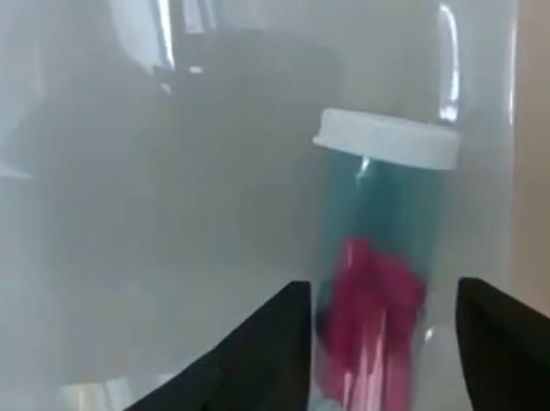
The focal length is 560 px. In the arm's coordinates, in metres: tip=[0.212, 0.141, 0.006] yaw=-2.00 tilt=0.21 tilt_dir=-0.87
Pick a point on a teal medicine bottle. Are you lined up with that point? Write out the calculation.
Teal medicine bottle: at (377, 279)
Where the gripper would land: (398, 308)
Error right in the picture ≈ -0.005 m
Error up in the picture ≈ 0.006 m
Picture right, in the arm's axes = (cos(yaw), sin(yaw)) = (cos(-2.00), sin(-2.00)) = (-0.416, -0.909)
Picture up, in the arm's axes = (-sin(yaw), cos(yaw)) = (0.909, -0.416)
Move = error right × picture right + error up × picture up = -0.005 × (-0.416, -0.909) + 0.006 × (0.909, -0.416) = (0.008, 0.002) m
Target = tip + move = (0.212, 0.141) + (0.008, 0.002) = (0.220, 0.143) m
Length of the move = √(0.008² + 0.002²) = 0.008 m
Lined up (within 0.02 m)? 0.008 < 0.02, so yes
